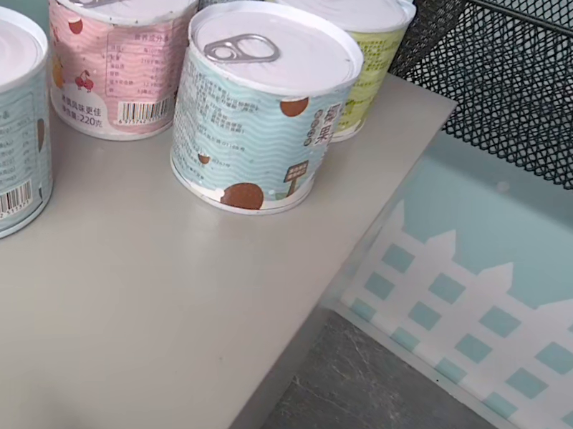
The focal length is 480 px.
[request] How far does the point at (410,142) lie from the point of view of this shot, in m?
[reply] ~0.315 m
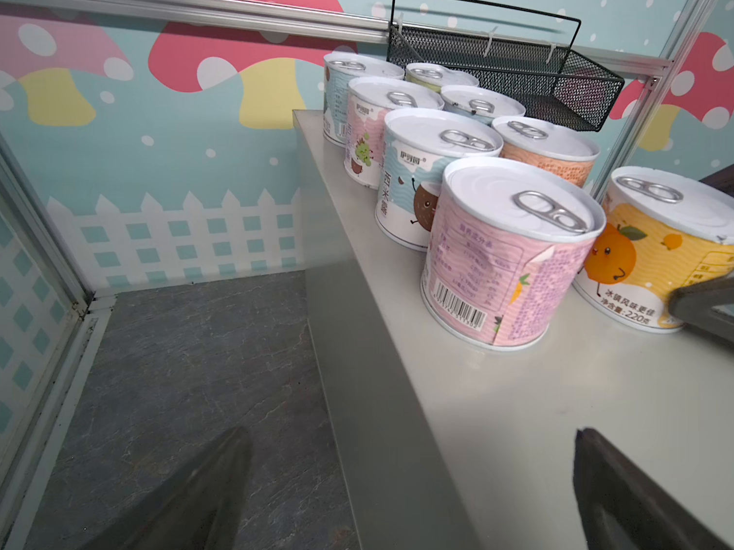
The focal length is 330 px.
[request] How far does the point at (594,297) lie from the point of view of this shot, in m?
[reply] ~0.179 m
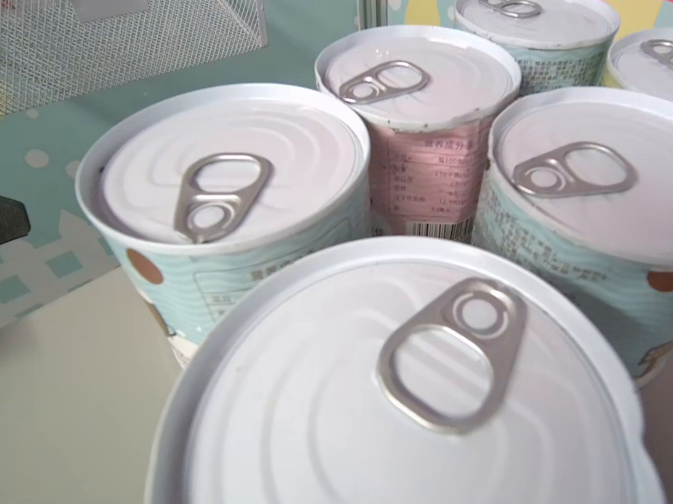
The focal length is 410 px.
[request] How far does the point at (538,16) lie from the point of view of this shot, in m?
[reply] ~0.180 m
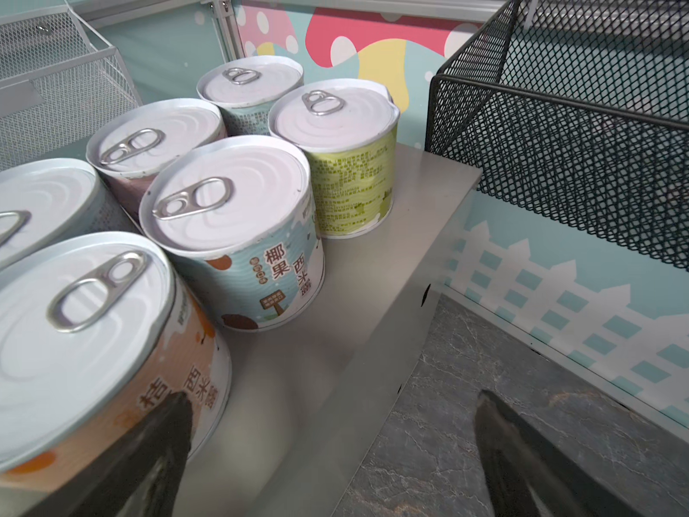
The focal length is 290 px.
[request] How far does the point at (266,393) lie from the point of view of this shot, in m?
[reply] ~0.132 m
